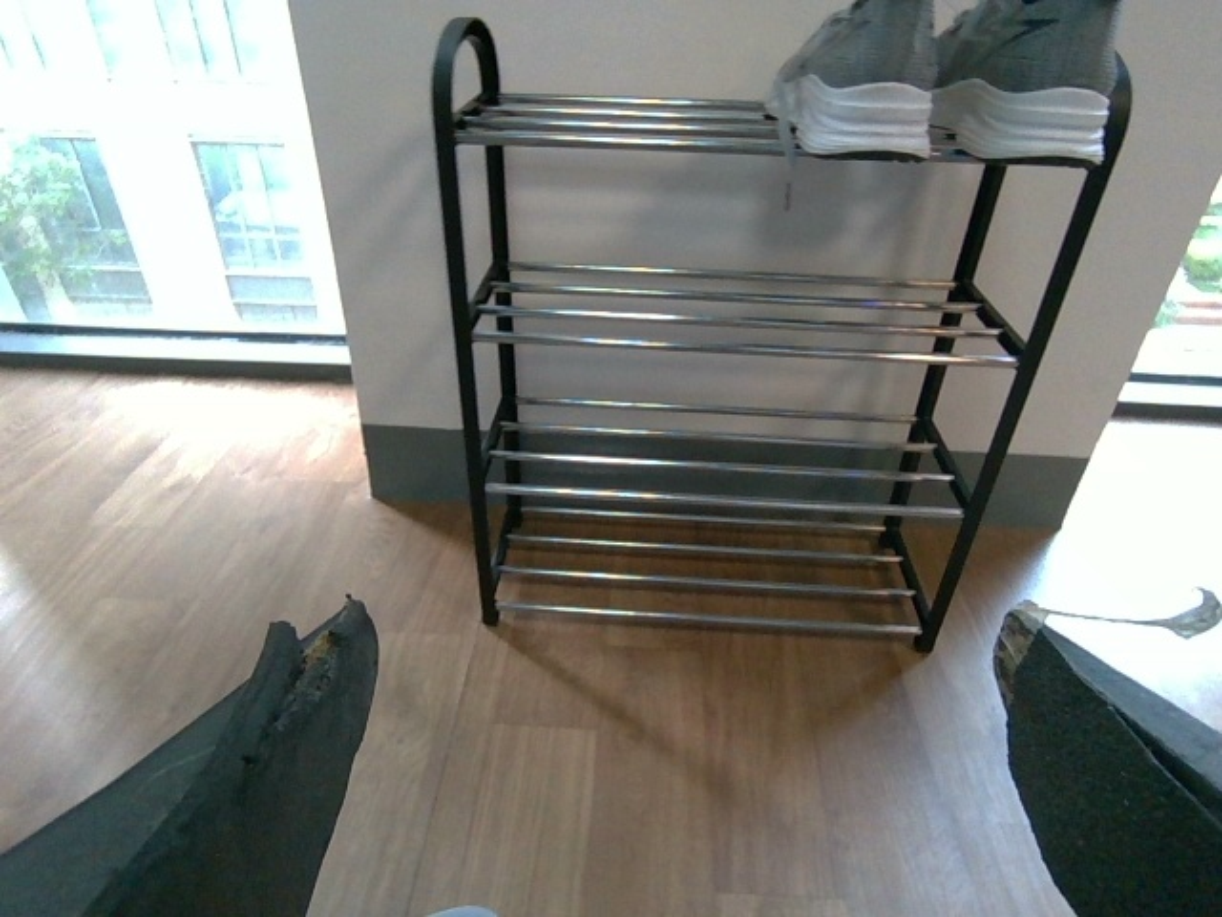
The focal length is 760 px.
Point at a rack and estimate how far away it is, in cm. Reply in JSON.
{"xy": [663, 520], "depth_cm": 96.0}
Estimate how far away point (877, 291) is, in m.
0.856
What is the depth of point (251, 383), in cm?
134.7
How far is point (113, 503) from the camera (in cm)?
104.3
